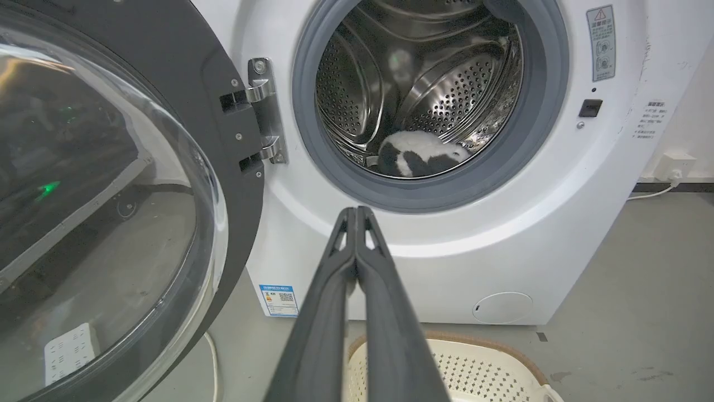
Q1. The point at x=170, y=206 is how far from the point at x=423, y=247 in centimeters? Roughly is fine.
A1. 37 cm

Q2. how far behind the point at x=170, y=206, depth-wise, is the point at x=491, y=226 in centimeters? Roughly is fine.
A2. 18 cm

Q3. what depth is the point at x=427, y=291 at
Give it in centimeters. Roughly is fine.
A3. 52 cm

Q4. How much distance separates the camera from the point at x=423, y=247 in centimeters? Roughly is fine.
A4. 47 cm

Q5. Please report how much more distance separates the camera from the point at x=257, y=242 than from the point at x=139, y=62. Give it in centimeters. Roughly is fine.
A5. 26 cm

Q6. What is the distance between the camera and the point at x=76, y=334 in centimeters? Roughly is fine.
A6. 25 cm

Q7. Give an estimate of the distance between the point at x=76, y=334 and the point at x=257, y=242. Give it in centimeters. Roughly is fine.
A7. 25 cm

